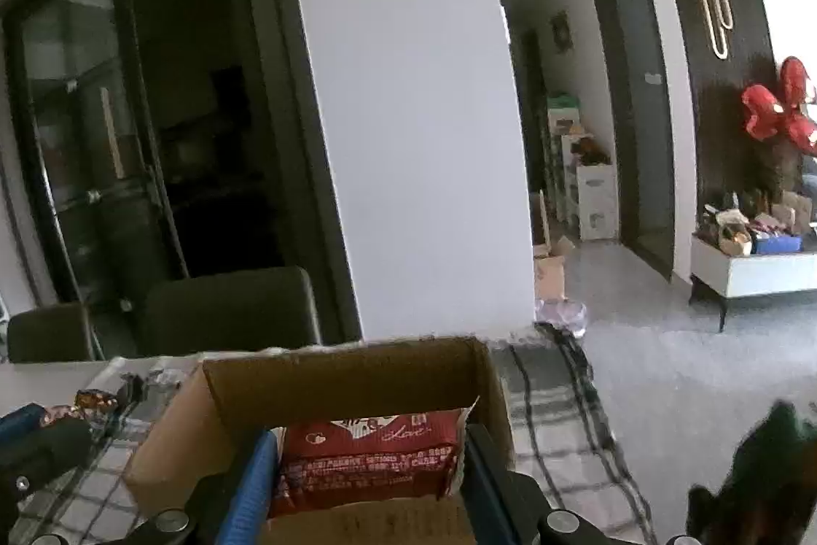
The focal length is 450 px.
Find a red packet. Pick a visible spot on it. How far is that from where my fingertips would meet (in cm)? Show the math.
Where the fingertips would meet: pixel (369, 437), depth ≈ 12.9 cm
Red packet: pixel (371, 457), depth ≈ 11.0 cm
Forward = object depth - fingertip depth = 11.0 - 12.9 = -1.9 cm
Right of the fingertips ≈ 0.0 cm
Down from the fingertips ≈ 0.0 cm
Straight-line distance = √(forward² + right² + down²) = √((-1.9)² + 0.0² + 0.0²) = 1.9 cm
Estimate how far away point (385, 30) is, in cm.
112.3
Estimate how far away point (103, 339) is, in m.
1.888
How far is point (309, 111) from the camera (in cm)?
125.1
